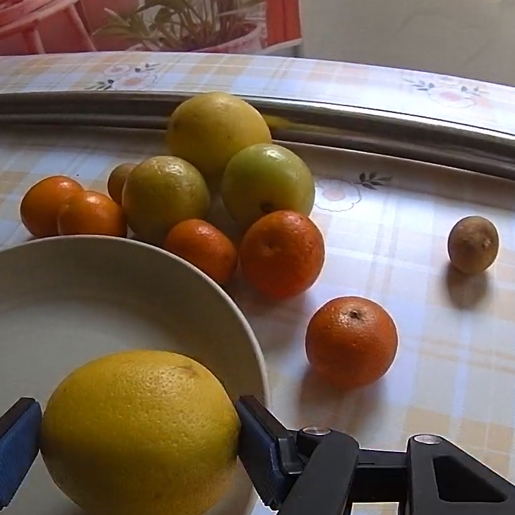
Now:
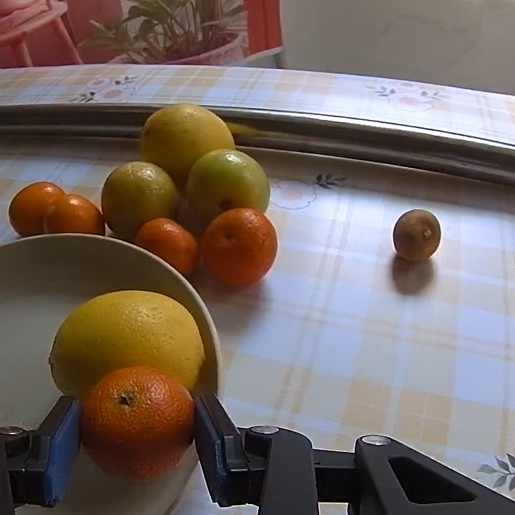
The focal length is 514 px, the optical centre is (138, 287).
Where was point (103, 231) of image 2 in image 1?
[125, 232]
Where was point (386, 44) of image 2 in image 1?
[406, 39]
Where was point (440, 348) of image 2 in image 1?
[500, 372]
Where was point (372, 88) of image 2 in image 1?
[410, 81]
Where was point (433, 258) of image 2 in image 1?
[489, 270]
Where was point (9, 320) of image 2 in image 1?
[20, 332]
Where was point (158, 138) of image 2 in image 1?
[188, 130]
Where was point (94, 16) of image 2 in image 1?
[108, 4]
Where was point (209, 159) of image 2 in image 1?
[248, 155]
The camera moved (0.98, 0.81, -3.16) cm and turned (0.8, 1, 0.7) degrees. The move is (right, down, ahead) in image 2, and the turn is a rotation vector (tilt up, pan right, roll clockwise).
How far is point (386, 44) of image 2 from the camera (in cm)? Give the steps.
Match in image 1: (406, 39)
Lens distortion: too large to triangulate
Estimated depth ≈ 115.4 cm
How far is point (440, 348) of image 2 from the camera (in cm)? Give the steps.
Match in image 1: (500, 372)
Lens distortion: too large to triangulate
Estimated depth ≈ 21.1 cm
